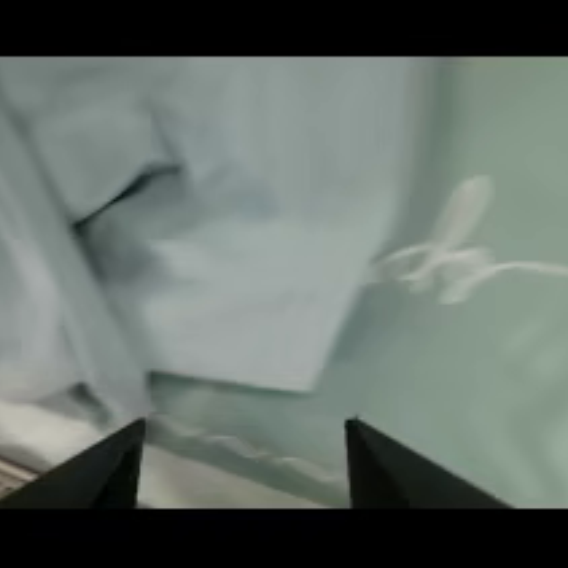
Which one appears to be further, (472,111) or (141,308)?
(141,308)

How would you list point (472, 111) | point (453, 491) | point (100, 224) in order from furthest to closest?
point (100, 224)
point (472, 111)
point (453, 491)

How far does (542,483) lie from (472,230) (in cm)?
10.4

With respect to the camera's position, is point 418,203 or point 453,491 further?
point 418,203

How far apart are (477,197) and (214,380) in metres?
0.146

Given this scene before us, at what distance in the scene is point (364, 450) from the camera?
0.174m

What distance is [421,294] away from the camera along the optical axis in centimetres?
22.5

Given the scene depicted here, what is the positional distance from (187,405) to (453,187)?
166 mm

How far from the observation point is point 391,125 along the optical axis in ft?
0.677

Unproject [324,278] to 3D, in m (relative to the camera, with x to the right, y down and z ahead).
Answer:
(0.015, -0.002, 0.239)

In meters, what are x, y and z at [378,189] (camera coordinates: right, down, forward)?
(0.032, -0.032, 0.216)

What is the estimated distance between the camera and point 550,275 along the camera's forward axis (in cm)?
20.5

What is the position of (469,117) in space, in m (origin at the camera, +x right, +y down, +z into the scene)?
(0.056, -0.051, 0.197)

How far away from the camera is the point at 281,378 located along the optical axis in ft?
0.878

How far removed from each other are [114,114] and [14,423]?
0.215m

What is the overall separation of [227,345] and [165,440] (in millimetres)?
78

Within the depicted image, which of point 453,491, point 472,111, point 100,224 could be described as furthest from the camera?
point 100,224

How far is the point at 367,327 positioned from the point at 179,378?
104mm

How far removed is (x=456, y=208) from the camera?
8.21 inches

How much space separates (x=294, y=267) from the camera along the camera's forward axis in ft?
0.793

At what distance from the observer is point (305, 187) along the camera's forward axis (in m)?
0.226

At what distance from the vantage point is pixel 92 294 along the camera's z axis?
291 mm
